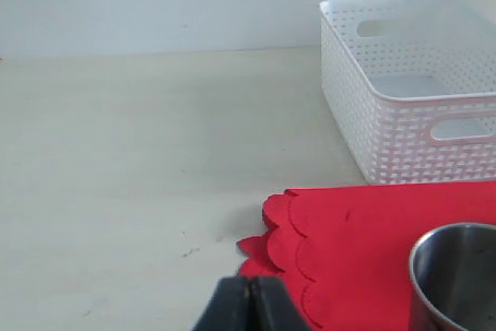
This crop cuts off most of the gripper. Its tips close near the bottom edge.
Along the tool axis, the cup sits beyond the tool tip by 0.15 m.
To face the cup head-on, the hand should translate 0.13 m right and 0.11 m down.
